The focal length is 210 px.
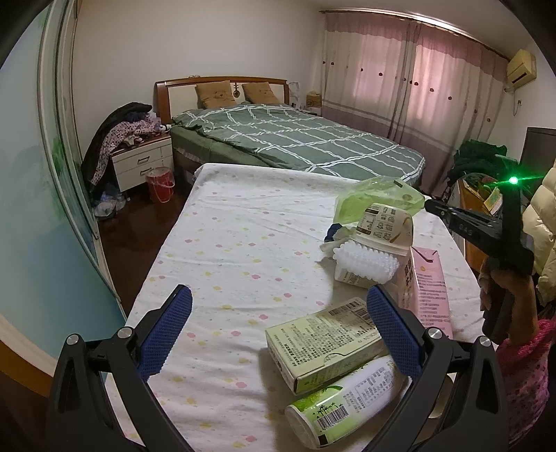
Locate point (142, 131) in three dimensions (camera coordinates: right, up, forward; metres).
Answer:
(-1.139, 0.830, 1.433)

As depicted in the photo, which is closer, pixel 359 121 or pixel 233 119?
pixel 233 119

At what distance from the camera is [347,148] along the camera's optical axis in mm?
1446

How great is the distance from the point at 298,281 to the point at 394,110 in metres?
3.15

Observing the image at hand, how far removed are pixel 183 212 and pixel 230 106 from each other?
2.07 meters

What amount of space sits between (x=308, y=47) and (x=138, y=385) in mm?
3903

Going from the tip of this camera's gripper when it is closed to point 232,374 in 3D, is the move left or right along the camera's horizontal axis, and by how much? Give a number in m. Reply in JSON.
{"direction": "left", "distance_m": 0.043}

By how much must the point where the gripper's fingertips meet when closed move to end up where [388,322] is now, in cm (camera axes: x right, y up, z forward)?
(5.2, -0.8, -4.9)

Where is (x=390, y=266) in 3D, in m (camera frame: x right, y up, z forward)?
(0.117, -0.039, 0.194)

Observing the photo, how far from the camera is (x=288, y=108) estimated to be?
8.250 feet

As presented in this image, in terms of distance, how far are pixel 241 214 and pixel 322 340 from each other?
0.27 m

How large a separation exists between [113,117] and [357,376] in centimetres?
214.6

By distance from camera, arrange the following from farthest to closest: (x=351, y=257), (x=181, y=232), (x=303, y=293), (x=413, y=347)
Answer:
1. (x=181, y=232)
2. (x=303, y=293)
3. (x=351, y=257)
4. (x=413, y=347)

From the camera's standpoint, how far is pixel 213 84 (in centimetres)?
186.8

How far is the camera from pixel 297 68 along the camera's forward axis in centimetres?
264.1

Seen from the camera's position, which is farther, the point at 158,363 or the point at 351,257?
the point at 351,257

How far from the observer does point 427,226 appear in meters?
0.41

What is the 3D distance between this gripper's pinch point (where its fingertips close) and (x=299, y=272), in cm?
16.6

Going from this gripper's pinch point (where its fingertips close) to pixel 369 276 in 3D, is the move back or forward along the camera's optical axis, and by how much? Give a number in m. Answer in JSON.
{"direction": "forward", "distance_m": 0.055}

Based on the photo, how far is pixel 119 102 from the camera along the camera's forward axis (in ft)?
4.46

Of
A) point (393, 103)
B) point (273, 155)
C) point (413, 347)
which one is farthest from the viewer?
point (393, 103)

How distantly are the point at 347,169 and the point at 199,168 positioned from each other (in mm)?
845

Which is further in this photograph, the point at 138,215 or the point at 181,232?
the point at 138,215

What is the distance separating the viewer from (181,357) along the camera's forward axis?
179mm

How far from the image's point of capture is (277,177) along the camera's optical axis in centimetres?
47.1

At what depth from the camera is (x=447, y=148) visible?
1.97 metres

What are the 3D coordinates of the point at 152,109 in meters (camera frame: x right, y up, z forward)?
(-1.247, 1.208, 1.647)
